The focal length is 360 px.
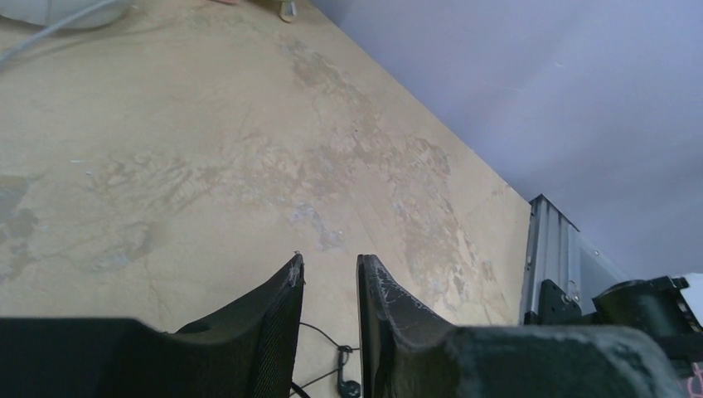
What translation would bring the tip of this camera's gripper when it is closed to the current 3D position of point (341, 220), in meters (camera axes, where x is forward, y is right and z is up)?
(0.219, -0.008, 0.007)

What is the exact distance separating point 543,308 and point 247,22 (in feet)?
1.749

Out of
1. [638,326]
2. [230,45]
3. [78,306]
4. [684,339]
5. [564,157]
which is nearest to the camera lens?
[78,306]

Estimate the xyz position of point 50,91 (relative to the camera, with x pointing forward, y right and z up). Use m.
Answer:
(0.275, -0.239, 0.086)

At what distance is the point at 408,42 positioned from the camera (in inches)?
23.51

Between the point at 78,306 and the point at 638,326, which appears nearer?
the point at 78,306

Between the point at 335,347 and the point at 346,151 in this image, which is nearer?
the point at 335,347

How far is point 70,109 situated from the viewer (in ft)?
0.906

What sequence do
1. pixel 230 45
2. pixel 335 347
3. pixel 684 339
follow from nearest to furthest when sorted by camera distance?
pixel 335 347
pixel 684 339
pixel 230 45

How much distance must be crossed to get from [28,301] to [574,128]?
2.194 ft

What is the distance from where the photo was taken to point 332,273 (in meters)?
0.328

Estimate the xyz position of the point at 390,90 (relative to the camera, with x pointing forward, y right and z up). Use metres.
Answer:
(0.566, 0.054, 0.177)

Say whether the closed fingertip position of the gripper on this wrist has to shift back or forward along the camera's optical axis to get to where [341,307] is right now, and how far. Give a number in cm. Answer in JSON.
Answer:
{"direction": "forward", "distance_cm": 16.6}

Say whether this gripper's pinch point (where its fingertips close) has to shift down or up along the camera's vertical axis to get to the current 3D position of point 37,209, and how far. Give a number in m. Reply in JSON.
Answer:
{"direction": "up", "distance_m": 0.020}

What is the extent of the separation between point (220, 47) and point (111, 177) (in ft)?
0.702

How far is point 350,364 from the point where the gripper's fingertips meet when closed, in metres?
0.177

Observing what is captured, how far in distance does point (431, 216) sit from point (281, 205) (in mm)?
201

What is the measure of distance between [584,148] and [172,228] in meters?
0.602

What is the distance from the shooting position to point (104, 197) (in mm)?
256

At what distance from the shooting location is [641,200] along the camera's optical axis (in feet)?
1.895

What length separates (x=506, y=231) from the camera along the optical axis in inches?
20.94

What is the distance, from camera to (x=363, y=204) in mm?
398

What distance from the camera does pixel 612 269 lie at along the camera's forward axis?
2.096 ft

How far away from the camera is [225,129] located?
0.348 metres

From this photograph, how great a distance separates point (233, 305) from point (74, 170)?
242mm

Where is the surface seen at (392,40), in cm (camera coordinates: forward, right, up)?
(60.6, 6.1, 27.6)
